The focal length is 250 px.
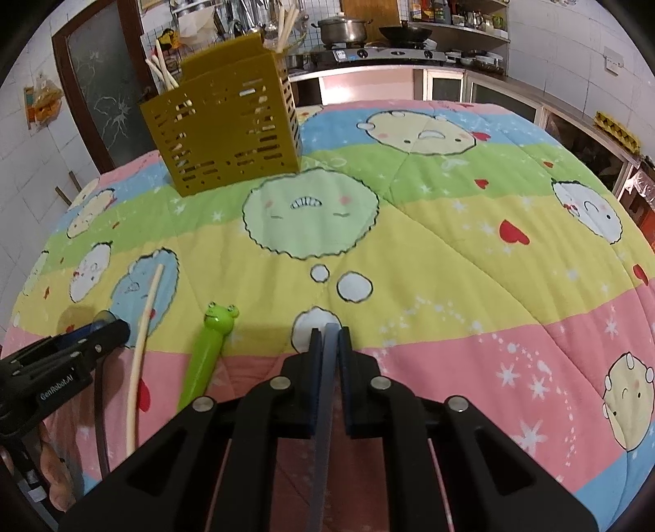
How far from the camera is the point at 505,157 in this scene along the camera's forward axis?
0.214m

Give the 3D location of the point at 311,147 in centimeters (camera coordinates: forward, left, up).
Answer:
(27.5, 2.0, 14.3)

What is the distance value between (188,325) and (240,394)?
62mm

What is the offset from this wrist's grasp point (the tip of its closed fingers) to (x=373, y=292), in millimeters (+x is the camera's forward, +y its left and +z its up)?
(16, -25, 22)

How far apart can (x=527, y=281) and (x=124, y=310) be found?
30.8 centimetres

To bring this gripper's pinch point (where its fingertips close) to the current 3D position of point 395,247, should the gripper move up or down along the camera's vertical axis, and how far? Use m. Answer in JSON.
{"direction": "up", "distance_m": 0.050}

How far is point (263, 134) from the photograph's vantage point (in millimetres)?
215

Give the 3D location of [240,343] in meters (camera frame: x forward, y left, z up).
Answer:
(0.136, 0.051, -0.043)

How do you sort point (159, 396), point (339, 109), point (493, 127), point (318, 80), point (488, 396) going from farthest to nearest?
point (318, 80) > point (339, 109) > point (493, 127) > point (159, 396) > point (488, 396)

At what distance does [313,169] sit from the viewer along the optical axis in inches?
9.35

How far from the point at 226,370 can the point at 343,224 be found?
12.7 cm

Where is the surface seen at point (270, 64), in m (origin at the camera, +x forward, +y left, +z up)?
(0.161, 0.050, 0.176)

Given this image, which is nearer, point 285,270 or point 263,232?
point 285,270

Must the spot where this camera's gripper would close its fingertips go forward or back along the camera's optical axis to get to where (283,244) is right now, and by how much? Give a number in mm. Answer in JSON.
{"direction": "forward", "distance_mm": 49}

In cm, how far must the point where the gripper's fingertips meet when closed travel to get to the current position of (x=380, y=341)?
2.6

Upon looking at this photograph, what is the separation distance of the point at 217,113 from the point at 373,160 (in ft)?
0.536

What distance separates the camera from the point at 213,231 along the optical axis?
0.200m

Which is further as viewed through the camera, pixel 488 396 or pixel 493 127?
pixel 493 127

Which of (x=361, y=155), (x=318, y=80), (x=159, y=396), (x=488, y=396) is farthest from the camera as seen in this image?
(x=318, y=80)

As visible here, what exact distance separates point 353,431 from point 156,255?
0.725 ft

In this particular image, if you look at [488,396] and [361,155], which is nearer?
[488,396]

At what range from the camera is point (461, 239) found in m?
0.157

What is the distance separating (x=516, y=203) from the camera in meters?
0.167

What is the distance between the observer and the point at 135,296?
0.168 m

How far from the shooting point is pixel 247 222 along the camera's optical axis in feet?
0.650

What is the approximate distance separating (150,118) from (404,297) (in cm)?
28.9

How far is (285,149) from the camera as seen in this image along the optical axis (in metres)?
0.229
